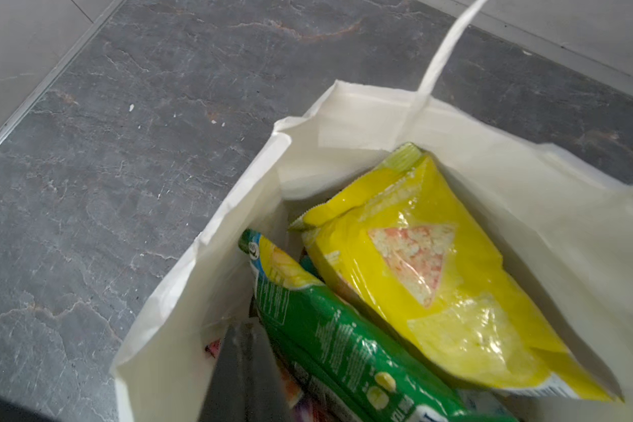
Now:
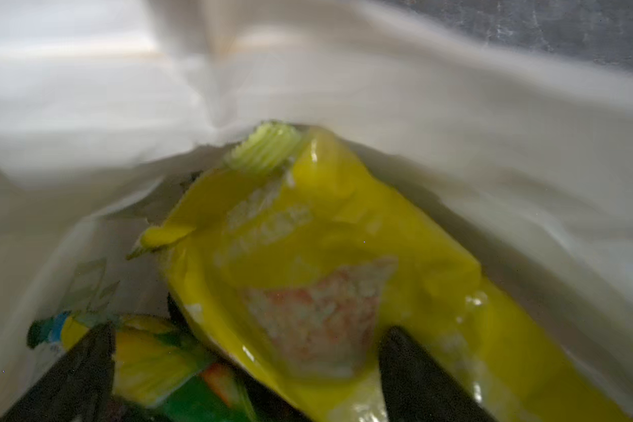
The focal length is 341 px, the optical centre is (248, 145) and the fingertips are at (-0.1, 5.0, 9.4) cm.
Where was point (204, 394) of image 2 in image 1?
[330, 299]
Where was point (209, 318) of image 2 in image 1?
[342, 257]
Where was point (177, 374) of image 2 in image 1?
[316, 286]
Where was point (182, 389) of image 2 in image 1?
[318, 287]
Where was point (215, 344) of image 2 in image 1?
[339, 278]
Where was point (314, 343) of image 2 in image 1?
[404, 266]
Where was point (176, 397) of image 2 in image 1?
[315, 288]
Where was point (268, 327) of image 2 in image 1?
[382, 250]
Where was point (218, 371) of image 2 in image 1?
[335, 293]
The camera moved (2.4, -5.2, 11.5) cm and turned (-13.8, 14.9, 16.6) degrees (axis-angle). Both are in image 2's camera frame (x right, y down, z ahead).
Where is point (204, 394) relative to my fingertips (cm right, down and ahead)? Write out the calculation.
Same point in image 1: (330, 299)
Lens distortion: small
Corrected for the turn = (330, 299) rotated by (13.8, -14.9, -16.6) degrees = (263, 191)
Shift in y = 191 − 394 = -203 px
Pixels from centre = 191 − 145 = 46 px
Depth = (focal length × move down − pixels from centre × move ahead) ÷ shift = (341 × (-5.2) − 46 × 11.5) ÷ (-203) = (-1773.2 − 529) ÷ (-203) = -2302.2 ÷ (-203) = 11.3 cm
Right of the camera ≈ -1.4 cm
Down from the camera ≈ 7.7 cm
From the fingertips = (right, down, depth) − fingertips = (-1.4, 7.7, 11.3) − (-0.1, 5.0, 9.4) = (-1.3, 2.7, 1.9) cm
Between the fingers? no
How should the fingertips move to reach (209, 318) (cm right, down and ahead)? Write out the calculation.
Same point in image 1: (342, 257)
Lens distortion: small
Corrected for the turn = (342, 257) rotated by (13.8, -14.9, -16.6) degrees = (264, 153)
Shift in y = 153 − 318 = -165 px
Pixels from centre = 153 − 145 = 8 px
Depth = (focal length × move down − pixels from centre × move ahead) ÷ shift = (341 × (-5.2) − 8 × 11.5) ÷ (-165) = (-1773.2 − 92) ÷ (-165) = -1865.2 ÷ (-165) = 11.3 cm
Right of the camera ≈ -1.3 cm
Down from the camera ≈ 5.4 cm
From the fingertips = (right, down, depth) − fingertips = (-1.3, 5.4, 11.3) − (-0.1, 5.0, 9.4) = (-1.2, 0.4, 1.9) cm
Between the fingers? no
